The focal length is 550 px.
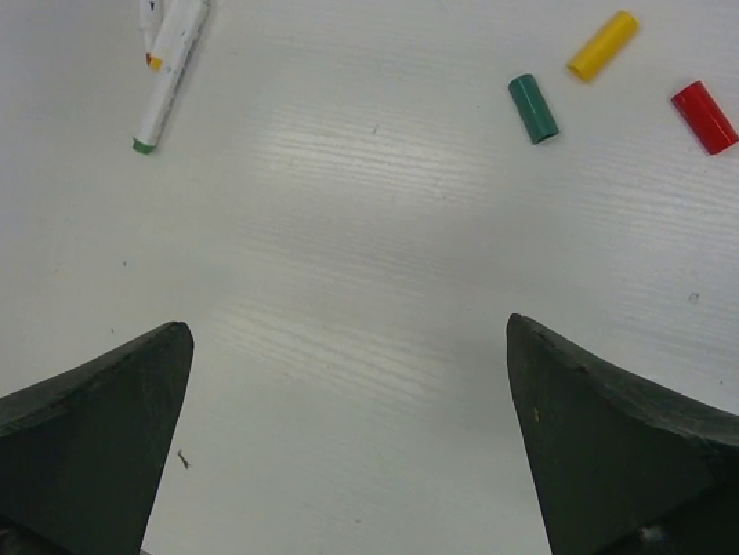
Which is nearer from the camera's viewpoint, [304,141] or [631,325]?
[631,325]

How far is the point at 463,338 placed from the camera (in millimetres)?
264

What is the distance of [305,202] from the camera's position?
0.288 m

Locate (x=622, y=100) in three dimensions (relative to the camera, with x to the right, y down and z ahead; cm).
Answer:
(10.9, -7.7, 23.2)

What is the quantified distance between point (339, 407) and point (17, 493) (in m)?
0.220

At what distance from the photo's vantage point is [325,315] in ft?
0.947

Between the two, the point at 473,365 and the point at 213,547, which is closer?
the point at 473,365

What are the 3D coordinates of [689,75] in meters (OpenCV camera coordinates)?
(0.133, -0.084, 0.223)

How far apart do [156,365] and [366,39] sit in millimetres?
206

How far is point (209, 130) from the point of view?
0.304m

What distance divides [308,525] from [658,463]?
265 millimetres

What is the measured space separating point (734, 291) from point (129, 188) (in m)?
0.319

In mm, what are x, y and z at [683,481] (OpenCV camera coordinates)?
(38, 25, 67)

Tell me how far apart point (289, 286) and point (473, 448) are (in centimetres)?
12.5

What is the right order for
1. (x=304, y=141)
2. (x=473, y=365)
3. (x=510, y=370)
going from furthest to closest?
(x=304, y=141) > (x=473, y=365) > (x=510, y=370)

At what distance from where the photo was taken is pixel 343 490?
11.55 inches

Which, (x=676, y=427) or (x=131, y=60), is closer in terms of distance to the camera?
(x=676, y=427)

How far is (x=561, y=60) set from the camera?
0.239 metres

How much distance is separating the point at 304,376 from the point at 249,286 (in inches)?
2.29

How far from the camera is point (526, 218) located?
0.250 meters

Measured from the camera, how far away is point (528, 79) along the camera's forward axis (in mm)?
239

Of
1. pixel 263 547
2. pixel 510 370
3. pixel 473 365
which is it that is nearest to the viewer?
pixel 510 370

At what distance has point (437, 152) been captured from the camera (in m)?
0.262
